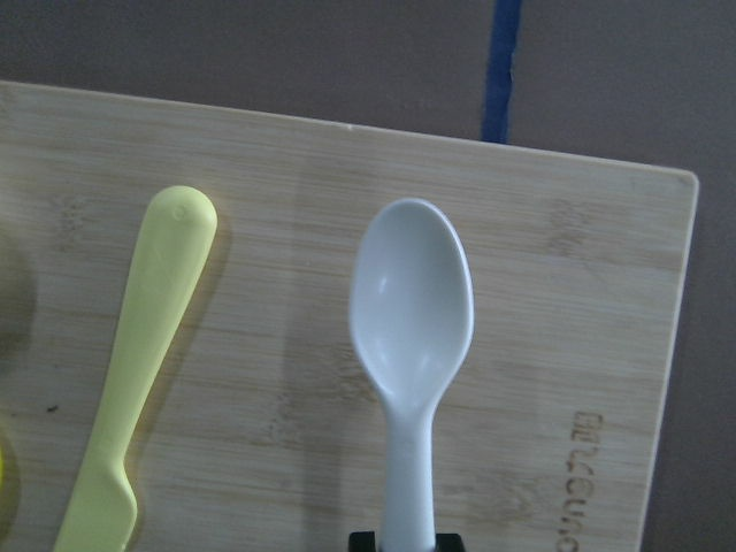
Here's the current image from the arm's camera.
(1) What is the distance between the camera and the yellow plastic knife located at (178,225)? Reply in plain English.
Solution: Maybe 6.8 inches.
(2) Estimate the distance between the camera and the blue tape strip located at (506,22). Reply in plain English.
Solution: That's 7.4 inches.
